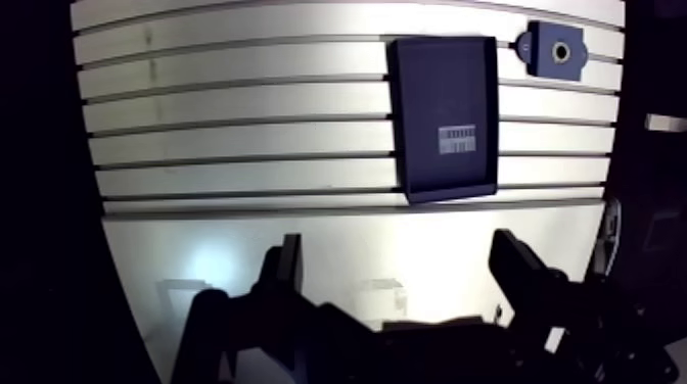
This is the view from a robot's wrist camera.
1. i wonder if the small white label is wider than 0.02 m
yes
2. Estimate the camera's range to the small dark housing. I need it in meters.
0.424 m
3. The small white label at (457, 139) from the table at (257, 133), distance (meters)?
0.259 m
